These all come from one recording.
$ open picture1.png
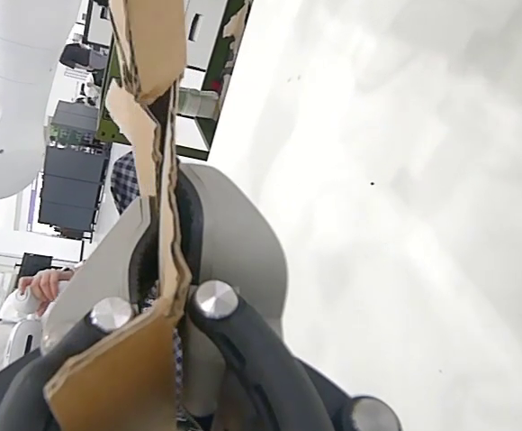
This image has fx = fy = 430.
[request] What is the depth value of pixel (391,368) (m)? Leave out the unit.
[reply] 0.309
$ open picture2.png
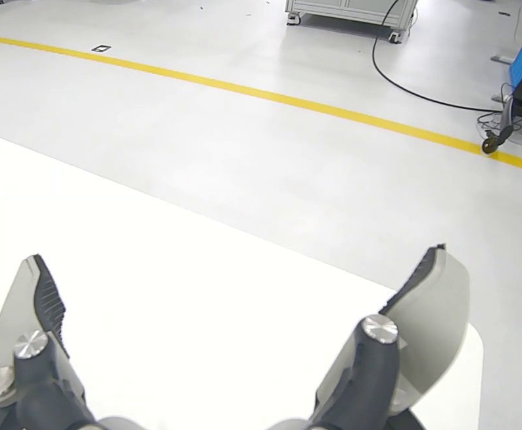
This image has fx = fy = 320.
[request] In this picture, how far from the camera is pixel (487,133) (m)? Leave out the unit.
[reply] 1.697
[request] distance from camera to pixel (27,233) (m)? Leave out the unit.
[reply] 0.373
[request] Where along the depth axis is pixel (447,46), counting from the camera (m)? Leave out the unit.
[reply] 2.622
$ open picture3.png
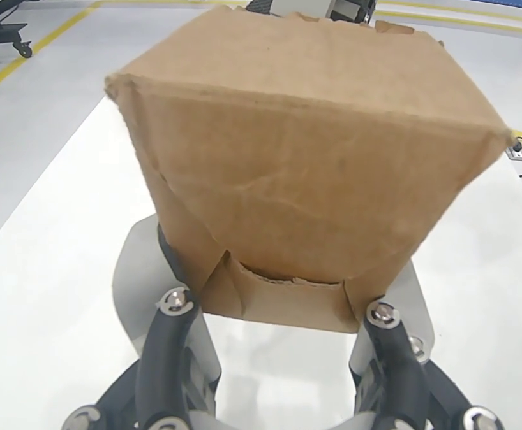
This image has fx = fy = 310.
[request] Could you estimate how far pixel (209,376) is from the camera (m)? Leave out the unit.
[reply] 0.091
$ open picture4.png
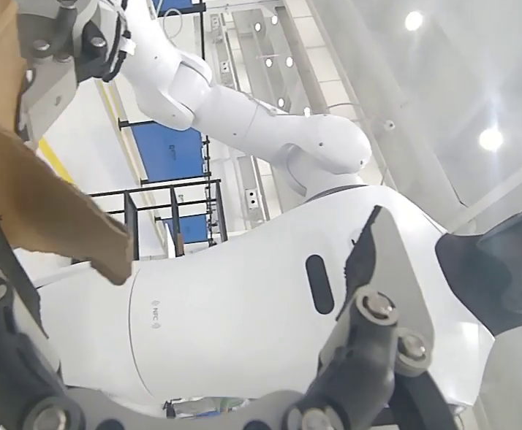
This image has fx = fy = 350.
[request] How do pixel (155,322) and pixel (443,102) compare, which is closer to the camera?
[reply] pixel (155,322)
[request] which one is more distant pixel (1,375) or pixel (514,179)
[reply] pixel (514,179)
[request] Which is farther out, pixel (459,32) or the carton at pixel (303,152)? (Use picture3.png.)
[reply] pixel (459,32)
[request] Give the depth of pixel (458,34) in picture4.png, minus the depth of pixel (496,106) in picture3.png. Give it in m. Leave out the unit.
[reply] 2.488
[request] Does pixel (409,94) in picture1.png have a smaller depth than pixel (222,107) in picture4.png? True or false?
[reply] True
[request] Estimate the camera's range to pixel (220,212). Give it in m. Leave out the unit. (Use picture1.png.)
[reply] 0.110
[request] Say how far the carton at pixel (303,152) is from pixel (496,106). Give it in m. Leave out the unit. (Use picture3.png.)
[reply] 2.106
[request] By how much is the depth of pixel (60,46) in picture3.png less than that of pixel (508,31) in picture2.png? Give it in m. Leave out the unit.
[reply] 0.937
